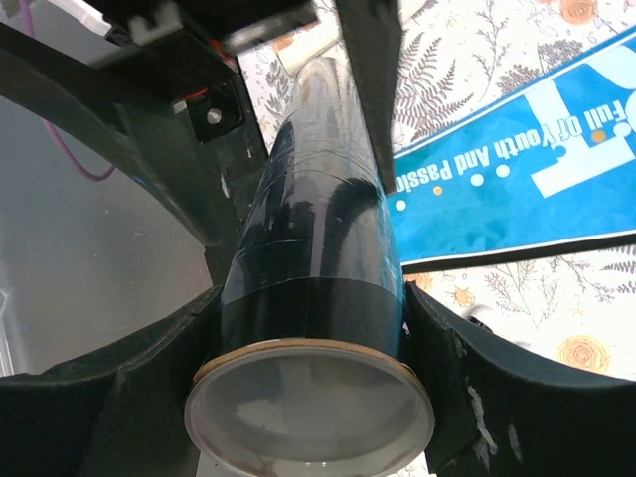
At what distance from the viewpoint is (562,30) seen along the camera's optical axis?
0.378m

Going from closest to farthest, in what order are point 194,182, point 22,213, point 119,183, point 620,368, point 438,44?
point 194,182 → point 620,368 → point 438,44 → point 119,183 → point 22,213

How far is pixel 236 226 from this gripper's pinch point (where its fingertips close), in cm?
34.9

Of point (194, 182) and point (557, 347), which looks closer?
point (194, 182)

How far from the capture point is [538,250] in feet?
1.178

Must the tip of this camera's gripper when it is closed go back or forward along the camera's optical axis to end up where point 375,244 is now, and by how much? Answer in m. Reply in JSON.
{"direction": "back", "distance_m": 0.019}

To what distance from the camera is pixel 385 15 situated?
126 mm

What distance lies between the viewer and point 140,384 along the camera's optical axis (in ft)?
0.238

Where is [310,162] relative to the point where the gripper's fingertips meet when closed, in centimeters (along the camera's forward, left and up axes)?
(2.3, 0.2, 5.4)

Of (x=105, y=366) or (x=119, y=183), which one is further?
(x=119, y=183)

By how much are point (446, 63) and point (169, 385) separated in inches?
16.85

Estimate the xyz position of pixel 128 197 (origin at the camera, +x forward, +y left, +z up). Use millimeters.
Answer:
(535, 261, 63)

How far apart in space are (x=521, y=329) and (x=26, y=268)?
0.686 meters

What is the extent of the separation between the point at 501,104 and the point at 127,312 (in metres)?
0.518

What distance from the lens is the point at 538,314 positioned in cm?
37.6

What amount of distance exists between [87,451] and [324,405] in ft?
0.202

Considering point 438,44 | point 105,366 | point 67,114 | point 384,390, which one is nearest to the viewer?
point 105,366

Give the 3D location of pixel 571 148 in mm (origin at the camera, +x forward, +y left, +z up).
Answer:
(358, -235, 87)

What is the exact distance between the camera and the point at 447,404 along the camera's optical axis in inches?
3.61

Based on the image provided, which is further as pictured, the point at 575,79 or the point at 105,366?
the point at 575,79

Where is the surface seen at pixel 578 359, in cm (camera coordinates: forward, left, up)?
(36.4, -24.6, -11.0)

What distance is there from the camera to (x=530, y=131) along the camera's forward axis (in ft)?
1.203

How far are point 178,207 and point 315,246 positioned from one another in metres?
0.088

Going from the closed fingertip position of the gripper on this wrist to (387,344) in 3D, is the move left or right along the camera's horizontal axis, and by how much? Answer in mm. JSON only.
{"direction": "right", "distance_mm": 18}

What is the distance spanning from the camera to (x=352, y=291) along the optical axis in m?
0.105

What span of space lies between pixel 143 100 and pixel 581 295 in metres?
0.396

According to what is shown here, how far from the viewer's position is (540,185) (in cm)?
36.3
